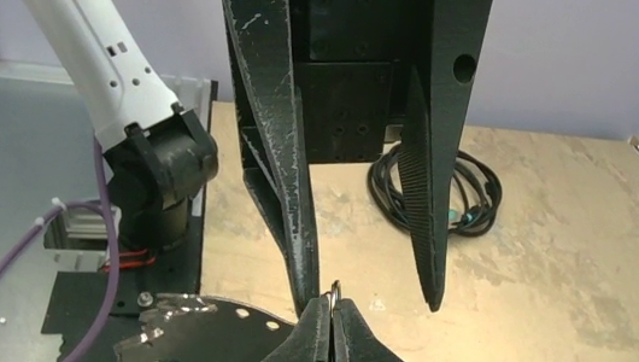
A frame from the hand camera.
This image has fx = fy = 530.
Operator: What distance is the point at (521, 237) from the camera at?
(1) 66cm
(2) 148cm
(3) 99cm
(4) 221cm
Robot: 1
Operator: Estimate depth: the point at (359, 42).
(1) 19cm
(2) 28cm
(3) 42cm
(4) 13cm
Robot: 1
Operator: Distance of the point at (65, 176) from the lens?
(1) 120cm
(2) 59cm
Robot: 2
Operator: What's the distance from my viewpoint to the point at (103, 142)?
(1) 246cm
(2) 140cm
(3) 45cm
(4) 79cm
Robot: 3
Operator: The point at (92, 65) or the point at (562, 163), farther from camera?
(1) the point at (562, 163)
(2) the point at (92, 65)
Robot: 1
